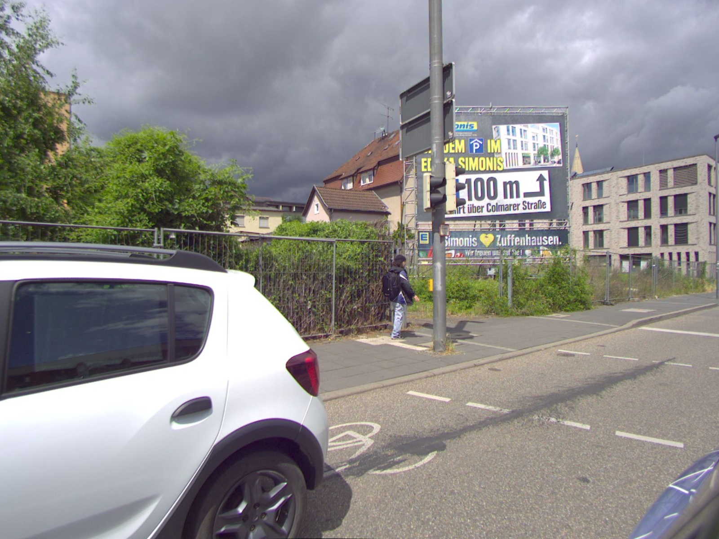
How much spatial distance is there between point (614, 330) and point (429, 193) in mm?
6468

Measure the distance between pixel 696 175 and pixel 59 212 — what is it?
65.9 meters

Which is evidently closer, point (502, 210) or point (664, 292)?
point (502, 210)

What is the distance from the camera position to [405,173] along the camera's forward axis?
17697 mm

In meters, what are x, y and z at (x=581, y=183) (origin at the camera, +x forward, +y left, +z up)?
(66.57, -31.63, 11.84)

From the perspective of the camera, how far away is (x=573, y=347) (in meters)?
8.56

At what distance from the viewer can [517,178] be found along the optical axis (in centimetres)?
1773

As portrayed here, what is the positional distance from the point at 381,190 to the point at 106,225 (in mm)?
33892

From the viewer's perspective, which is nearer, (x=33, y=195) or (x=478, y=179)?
(x=33, y=195)

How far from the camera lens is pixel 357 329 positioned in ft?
31.6

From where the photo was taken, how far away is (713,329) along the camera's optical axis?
11.6 meters

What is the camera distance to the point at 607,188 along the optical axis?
6360 centimetres

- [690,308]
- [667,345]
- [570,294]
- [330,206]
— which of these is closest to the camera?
[667,345]

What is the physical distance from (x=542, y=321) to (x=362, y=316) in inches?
200

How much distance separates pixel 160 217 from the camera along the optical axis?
7.51 meters

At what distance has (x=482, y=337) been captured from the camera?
9.44 meters

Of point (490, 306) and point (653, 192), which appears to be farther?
point (653, 192)

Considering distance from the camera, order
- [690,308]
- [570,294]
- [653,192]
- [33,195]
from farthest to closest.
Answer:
[653,192], [690,308], [570,294], [33,195]

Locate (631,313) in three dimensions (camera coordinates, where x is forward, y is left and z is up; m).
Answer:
(13.56, -7.81, -1.23)

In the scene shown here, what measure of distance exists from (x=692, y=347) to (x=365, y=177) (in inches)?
1367

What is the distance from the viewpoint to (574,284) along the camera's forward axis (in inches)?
601

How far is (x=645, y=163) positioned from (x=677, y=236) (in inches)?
383

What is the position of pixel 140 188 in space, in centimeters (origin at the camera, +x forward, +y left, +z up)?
(709, 361, 129)
